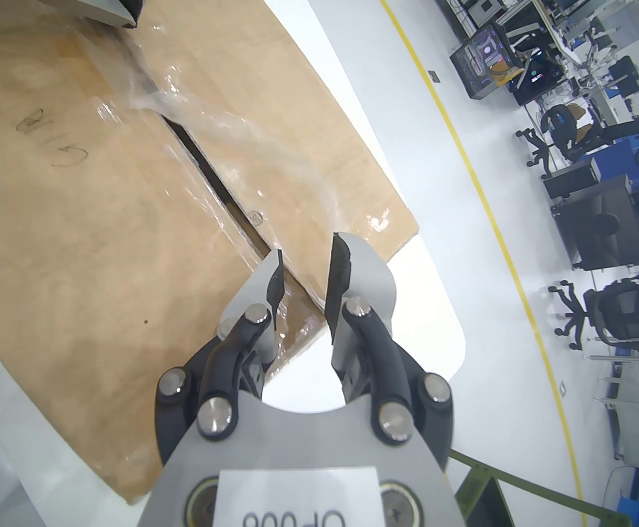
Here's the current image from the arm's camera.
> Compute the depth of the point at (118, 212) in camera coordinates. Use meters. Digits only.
0.114
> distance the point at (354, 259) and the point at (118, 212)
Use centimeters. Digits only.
11.4
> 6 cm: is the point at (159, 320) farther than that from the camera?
Yes.
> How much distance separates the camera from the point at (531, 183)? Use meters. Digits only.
2.550
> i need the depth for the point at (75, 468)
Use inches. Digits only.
5.2
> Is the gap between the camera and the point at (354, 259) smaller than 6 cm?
No.
